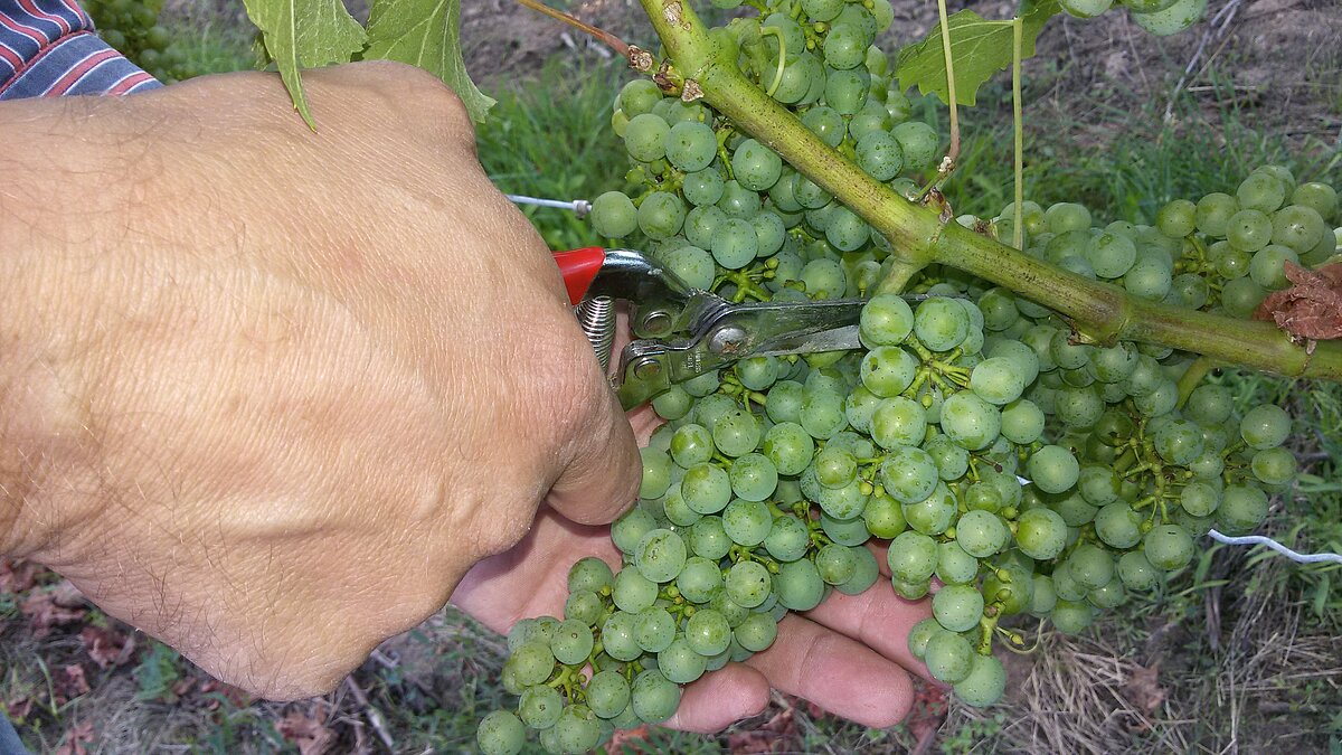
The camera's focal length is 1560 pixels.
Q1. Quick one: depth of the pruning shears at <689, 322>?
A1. Close to 45.9 cm.

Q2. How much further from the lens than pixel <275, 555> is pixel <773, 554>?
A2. About 6.6 cm.

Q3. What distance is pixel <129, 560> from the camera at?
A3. Roughly 39.1 cm.

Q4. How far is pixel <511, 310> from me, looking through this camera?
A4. 39.9 cm.

